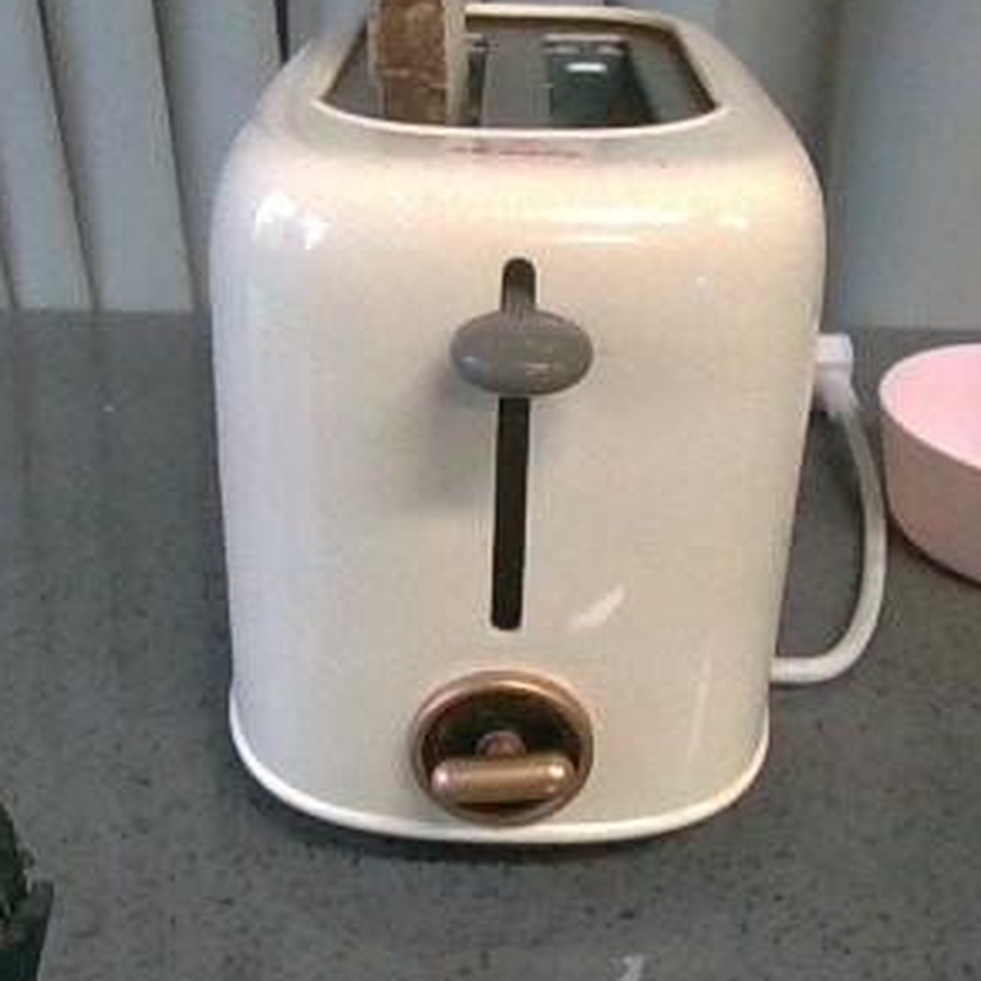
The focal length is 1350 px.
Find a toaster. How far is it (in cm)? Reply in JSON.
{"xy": [517, 335], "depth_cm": 22.8}
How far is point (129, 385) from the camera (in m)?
0.568
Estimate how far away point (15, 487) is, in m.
0.487
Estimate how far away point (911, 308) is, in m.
0.641
